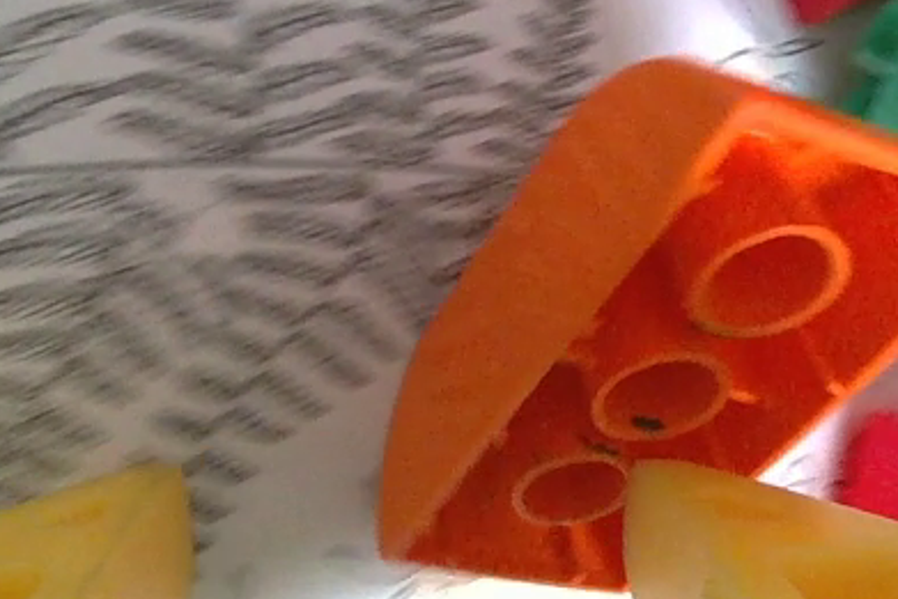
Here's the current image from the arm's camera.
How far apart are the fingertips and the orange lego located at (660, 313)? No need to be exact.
Approximately 3 cm.
